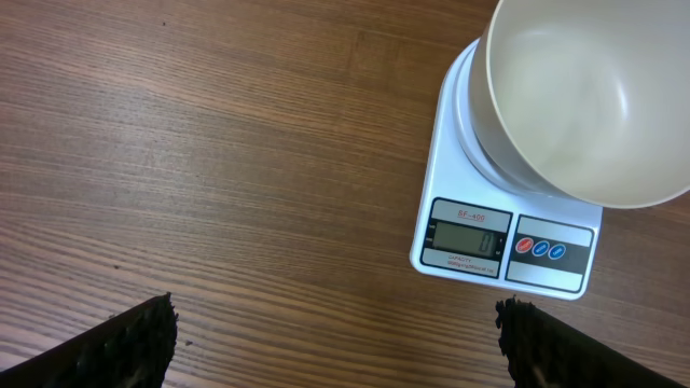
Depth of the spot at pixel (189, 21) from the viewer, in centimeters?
29.0 cm
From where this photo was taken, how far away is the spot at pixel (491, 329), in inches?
11.6 in
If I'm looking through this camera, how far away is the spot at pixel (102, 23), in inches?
11.1 in
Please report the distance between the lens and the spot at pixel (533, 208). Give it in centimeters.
28.2 cm
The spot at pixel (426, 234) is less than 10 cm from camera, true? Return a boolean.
false
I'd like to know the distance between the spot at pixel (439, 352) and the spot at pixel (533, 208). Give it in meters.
0.142 m
